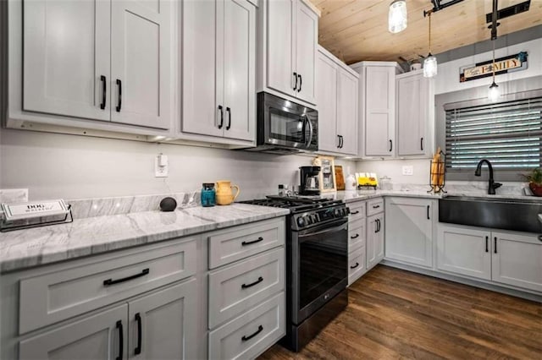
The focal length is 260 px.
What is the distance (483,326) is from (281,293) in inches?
62.8

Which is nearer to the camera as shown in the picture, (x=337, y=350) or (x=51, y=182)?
(x=51, y=182)

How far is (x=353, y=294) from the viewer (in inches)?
97.8

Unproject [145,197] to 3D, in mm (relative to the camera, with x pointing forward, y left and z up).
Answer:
(1677, 807, -111)

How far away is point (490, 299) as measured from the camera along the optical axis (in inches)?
94.8

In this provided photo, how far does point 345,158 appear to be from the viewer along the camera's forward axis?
12.1 ft

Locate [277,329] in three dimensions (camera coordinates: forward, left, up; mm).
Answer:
(1670, -41, -955)

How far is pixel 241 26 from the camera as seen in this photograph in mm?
1864

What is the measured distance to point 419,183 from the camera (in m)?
3.52

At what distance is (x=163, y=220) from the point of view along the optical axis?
1356 millimetres

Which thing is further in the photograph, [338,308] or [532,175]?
[532,175]

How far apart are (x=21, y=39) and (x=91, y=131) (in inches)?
18.8

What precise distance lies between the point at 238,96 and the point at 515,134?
3.14 metres

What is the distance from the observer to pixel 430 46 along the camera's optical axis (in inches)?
129

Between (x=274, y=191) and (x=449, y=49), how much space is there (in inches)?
117

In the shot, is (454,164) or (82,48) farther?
(454,164)

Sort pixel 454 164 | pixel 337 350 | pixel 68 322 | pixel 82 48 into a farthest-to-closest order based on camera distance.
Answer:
pixel 454 164
pixel 337 350
pixel 82 48
pixel 68 322

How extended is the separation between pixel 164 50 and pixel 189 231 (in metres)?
1.01

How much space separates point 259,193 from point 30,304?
1808mm

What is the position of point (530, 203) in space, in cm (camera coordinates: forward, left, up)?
(234, -233, -21)

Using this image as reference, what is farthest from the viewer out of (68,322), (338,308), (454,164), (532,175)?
(454,164)

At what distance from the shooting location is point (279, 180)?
271 centimetres

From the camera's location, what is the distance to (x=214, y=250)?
130 cm
